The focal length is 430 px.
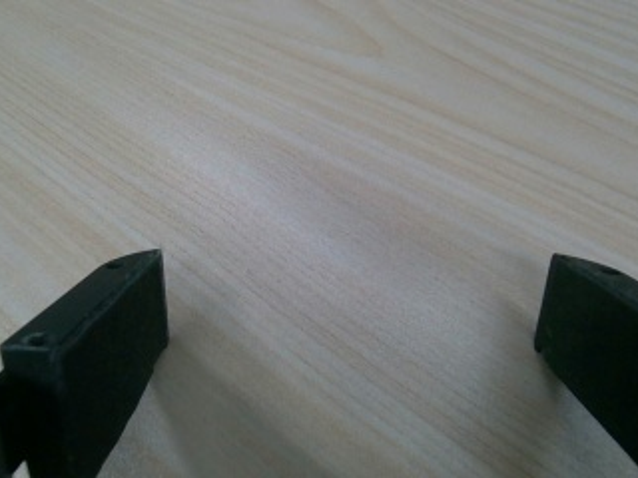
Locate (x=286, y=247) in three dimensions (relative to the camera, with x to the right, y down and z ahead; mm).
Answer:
(-9, 2, 111)

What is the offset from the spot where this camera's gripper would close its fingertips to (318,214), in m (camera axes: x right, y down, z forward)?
(-0.006, -0.013, 0.004)

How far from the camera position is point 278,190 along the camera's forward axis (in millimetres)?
120

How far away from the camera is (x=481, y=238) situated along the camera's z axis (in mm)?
114

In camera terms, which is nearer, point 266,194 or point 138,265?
point 138,265

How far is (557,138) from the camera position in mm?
131

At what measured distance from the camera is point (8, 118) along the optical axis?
0.429 ft

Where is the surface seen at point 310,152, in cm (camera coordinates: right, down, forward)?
(-0.3, -2.5, 12.6)

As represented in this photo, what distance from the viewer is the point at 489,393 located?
9.6 cm

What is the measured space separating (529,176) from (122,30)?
144mm

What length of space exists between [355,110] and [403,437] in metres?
0.093

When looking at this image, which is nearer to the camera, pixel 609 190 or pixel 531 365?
pixel 531 365

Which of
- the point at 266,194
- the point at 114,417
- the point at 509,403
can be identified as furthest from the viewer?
the point at 266,194

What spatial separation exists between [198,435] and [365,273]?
5.3cm

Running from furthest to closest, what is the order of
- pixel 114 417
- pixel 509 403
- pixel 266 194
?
1. pixel 266 194
2. pixel 509 403
3. pixel 114 417

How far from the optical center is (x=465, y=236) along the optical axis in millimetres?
114

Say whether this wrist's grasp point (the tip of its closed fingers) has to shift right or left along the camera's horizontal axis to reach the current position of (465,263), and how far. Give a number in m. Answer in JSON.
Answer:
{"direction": "right", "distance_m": 0.031}

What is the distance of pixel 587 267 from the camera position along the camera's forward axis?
76 mm

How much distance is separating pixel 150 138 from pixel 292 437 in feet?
0.303

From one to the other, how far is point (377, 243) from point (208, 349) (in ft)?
0.161

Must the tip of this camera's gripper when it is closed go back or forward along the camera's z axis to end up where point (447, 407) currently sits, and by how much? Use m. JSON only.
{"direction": "back", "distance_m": 0.018}

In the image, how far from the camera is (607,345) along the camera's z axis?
0.230ft

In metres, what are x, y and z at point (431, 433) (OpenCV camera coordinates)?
(0.024, 0.041, 0.092)

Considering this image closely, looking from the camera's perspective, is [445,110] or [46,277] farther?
[445,110]

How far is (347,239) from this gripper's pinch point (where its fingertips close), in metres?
0.006

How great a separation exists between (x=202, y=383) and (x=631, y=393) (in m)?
0.079

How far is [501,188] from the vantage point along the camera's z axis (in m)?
0.122
